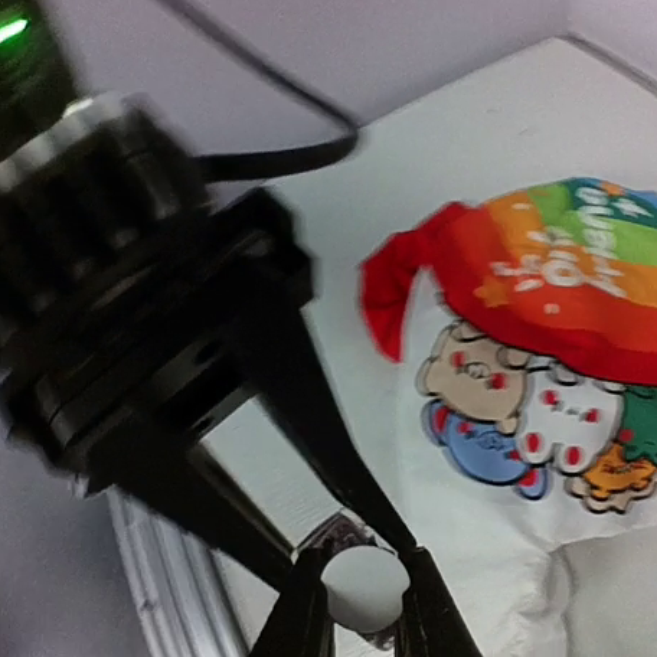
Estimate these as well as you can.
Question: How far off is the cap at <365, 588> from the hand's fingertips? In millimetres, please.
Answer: Estimated at 13 mm.

